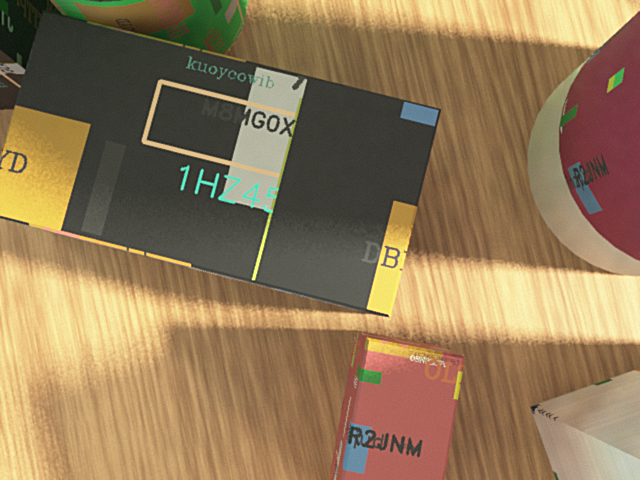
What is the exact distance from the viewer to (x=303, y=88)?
9.01 inches

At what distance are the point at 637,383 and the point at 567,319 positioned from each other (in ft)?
0.118

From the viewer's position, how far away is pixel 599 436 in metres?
0.224

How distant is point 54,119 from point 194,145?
0.042 metres

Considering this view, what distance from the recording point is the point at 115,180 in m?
0.227

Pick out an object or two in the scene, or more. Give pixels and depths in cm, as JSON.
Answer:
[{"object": "box", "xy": [215, 163], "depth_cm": 22.7}]

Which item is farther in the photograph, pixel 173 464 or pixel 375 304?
pixel 173 464

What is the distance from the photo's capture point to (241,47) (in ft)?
1.003

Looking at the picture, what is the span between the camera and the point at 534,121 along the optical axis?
11.94 inches

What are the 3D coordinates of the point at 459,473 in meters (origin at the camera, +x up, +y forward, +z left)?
(-0.088, 0.292, -0.053)

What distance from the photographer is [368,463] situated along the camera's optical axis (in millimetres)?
222

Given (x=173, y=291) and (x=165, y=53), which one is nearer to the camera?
(x=165, y=53)

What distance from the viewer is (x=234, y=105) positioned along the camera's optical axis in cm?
22.8

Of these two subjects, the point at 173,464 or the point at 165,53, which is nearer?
the point at 165,53

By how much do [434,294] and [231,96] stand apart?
0.384 feet

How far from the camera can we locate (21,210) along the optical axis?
0.226 m

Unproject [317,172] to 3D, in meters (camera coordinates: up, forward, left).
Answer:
(0.020, 0.227, 0.001)

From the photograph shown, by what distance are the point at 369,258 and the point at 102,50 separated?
100 millimetres
